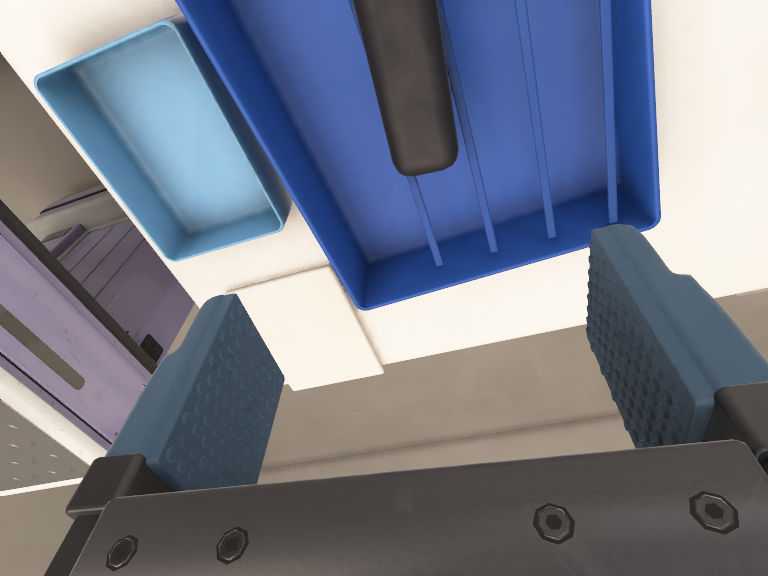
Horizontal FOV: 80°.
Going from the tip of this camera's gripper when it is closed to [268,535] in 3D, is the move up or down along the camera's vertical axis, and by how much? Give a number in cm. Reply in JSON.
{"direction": "down", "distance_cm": 2.7}

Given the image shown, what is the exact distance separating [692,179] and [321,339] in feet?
1.400

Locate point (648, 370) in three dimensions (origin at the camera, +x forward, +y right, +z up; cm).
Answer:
(8.8, 5.1, -1.6)

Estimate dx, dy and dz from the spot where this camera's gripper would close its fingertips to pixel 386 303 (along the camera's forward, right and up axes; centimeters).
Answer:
(29.9, -0.7, -0.7)

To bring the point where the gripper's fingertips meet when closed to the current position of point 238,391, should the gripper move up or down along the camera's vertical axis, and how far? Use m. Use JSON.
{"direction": "down", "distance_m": 0.020}

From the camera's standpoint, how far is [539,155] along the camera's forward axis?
1.140 feet

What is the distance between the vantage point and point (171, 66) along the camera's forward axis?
1.242ft

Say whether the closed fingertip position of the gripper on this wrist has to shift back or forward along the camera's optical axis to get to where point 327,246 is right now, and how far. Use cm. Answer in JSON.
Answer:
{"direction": "forward", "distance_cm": 26.6}

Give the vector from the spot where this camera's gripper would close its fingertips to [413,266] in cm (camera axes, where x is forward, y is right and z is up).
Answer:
(32.5, 2.1, 2.9)

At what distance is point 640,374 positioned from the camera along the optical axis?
0.091m

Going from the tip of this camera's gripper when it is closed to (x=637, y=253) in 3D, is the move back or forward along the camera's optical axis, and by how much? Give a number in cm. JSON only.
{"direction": "back", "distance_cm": 3.2}

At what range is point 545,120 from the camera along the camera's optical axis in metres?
0.392

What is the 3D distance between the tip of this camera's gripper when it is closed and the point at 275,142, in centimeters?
27.1

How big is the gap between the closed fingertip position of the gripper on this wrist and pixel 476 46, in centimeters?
30.8

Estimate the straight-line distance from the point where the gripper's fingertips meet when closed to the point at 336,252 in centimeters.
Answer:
29.0

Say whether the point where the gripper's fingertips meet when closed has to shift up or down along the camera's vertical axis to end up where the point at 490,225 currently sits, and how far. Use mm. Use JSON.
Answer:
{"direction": "up", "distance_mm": 61}

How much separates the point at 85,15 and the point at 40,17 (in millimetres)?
37

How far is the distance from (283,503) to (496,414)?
202.4 cm

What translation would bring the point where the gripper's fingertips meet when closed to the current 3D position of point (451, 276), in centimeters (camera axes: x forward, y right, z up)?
(28.8, 5.3, 1.8)

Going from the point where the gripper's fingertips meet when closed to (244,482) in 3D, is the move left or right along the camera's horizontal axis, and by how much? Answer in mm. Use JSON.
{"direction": "left", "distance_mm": 44}
